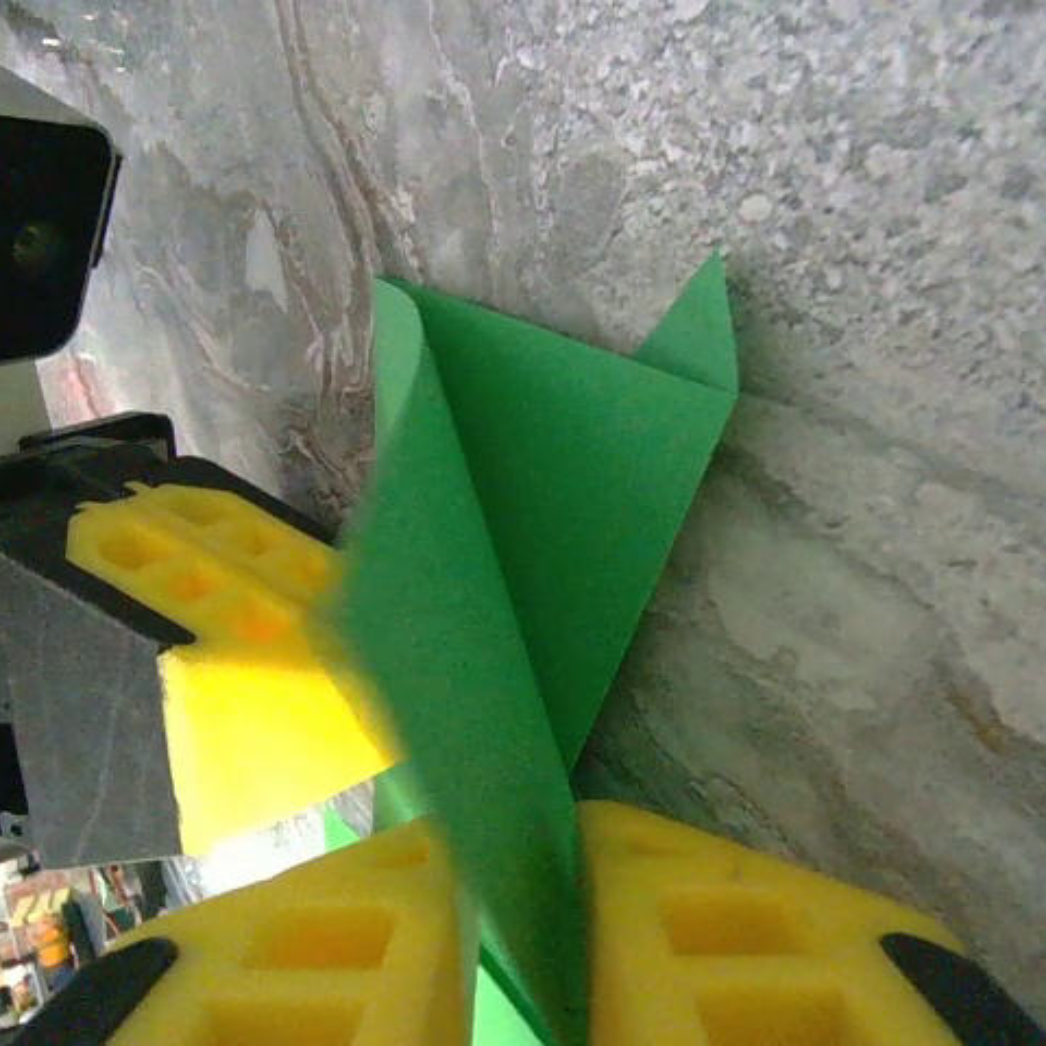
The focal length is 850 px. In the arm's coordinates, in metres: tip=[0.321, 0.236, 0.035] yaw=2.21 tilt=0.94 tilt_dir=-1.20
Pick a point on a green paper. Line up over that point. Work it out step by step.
Green paper: pixel (543, 458)
Spot straight below the gripper: (660, 784)
Offset right in the picture: about -0.012 m
Offset up in the picture: about 0.040 m
Picture right, in the arm's axes = (cos(yaw), sin(yaw)) = (cos(2.21), sin(2.21)) = (-0.597, 0.803)
Picture up, in the arm's axes = (-sin(yaw), cos(yaw)) = (-0.803, -0.597)
Move = offset right * picture right + offset up * picture up = -0.012 * (-0.597, 0.803) + 0.040 * (-0.803, -0.597) = (-0.025, -0.034) m
Target = tip + move = (0.321, 0.236) + (-0.025, -0.034) = (0.296, 0.202) m
Distance to move = sqrt((-0.025)^2 + (-0.034)^2) = 0.042 m
Lined up before moving (within 0.02 m)? 0.042 >= 0.02, so no
